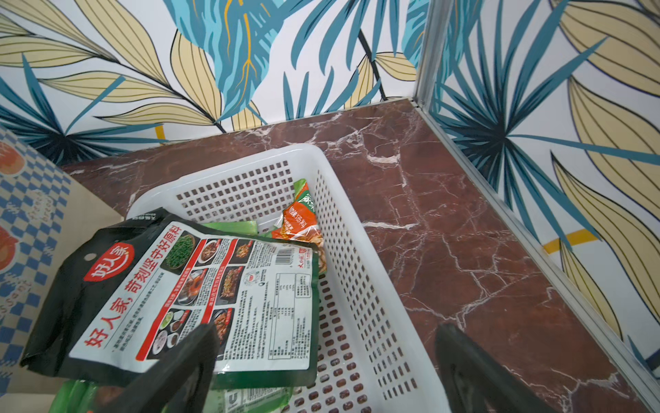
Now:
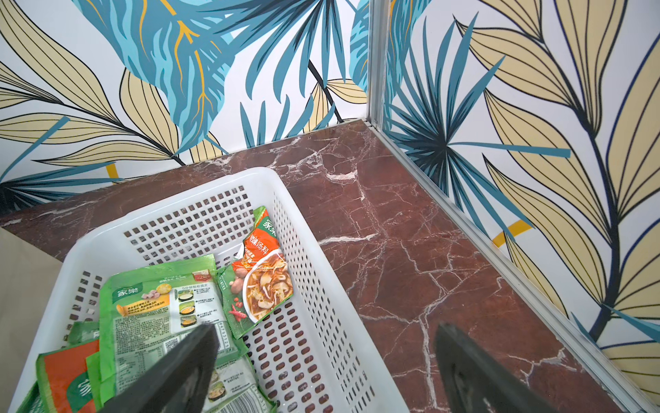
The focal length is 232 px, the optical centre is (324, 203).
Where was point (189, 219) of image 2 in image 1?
[234, 188]
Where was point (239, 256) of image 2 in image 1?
[278, 225]
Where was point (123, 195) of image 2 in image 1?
[170, 157]
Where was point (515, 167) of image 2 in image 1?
[591, 170]
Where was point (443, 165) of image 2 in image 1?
[497, 157]
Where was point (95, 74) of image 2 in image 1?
[149, 35]
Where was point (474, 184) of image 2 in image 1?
[532, 183]
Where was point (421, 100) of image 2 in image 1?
[482, 82]
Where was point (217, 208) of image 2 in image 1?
[260, 180]
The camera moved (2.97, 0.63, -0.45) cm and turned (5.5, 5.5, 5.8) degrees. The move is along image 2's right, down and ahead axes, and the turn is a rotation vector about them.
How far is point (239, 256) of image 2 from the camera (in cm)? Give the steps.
In image 1: (278, 225)
Lens distortion: small
Without the rotation = (278, 225) rotated by (-5.5, -5.5, -5.8) degrees = (257, 254)
Disparity in x = 257 − 239 = 18 px
Pixels from centre = 257 − 324 = -67 px
Depth = (focal length × move right − pixels from centre × move ahead) ÷ disparity = (232 × 2.97 − (-67) × (-0.45)) ÷ 18 = (689.04 − 30.15) ÷ 18 = 658.89 ÷ 18 = 36.6 cm
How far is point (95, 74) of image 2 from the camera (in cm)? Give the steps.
In image 1: (149, 35)
Lens distortion: small, but non-square pixels can throw off triangulation
Estimated depth ≈ 44.8 cm
